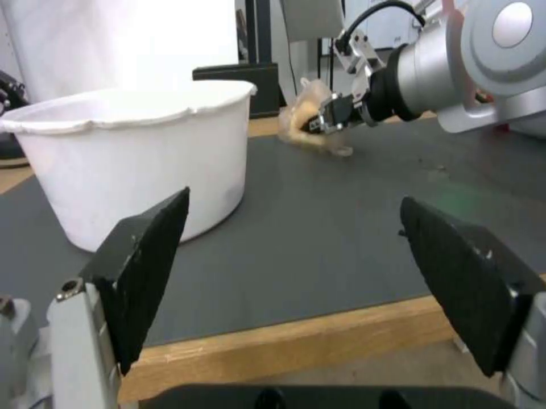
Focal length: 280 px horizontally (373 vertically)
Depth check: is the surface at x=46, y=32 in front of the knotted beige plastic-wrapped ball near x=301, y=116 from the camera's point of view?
No

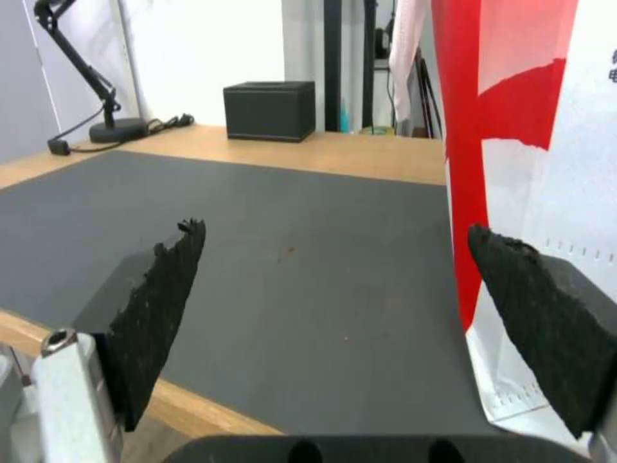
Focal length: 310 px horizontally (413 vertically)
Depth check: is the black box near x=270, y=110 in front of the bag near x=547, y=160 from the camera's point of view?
No

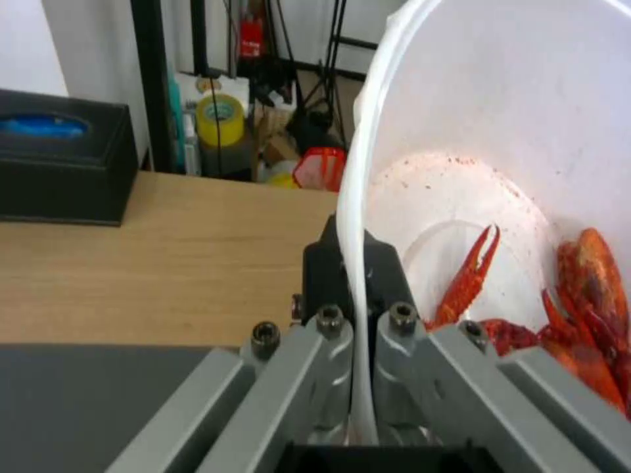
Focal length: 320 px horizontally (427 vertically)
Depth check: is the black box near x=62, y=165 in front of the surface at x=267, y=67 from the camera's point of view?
Yes

